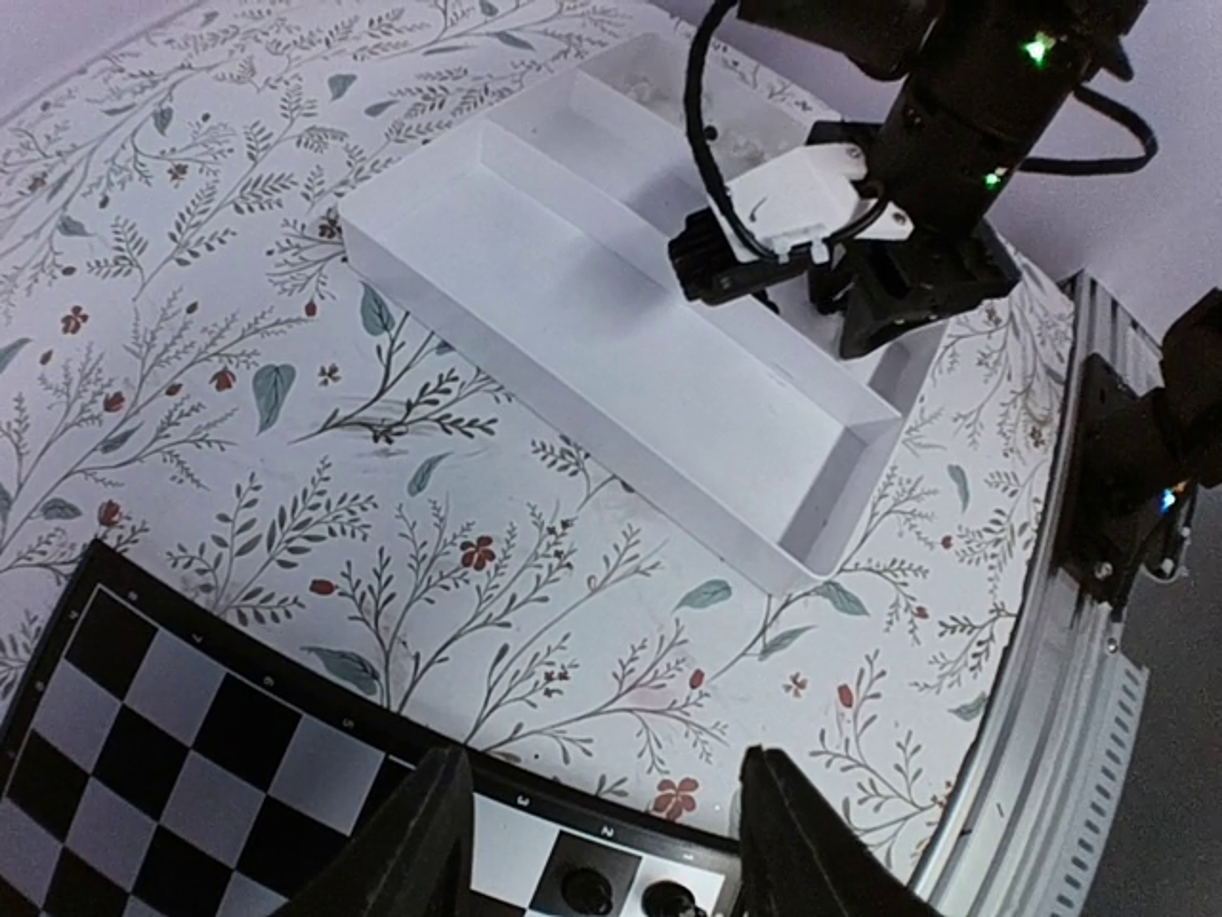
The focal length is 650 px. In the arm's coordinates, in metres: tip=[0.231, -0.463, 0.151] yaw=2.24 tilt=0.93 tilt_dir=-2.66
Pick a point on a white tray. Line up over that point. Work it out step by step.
White tray: at (520, 234)
Spot straight below the gripper: (518, 762)
Error right in the image ~ -0.012 m
Error up in the image ~ 0.244 m
Image right, in the arm's axes = (cos(yaw), sin(yaw)) = (cos(2.24), sin(2.24)) = (-0.620, 0.784)
Image up, in the arm's axes = (-sin(yaw), cos(yaw)) = (-0.784, -0.620)
Move = error right * image right + error up * image up = -0.012 * (-0.620, 0.784) + 0.244 * (-0.784, -0.620) = (-0.184, -0.161) m
Goal = tip + move = (0.231, -0.463) + (-0.184, -0.161) = (0.047, -0.624) m
Length of the move = sqrt((-0.184)**2 + (-0.161)**2) = 0.244 m
Lined up before the move (within 0.02 m)? 0.244 >= 0.02, so no
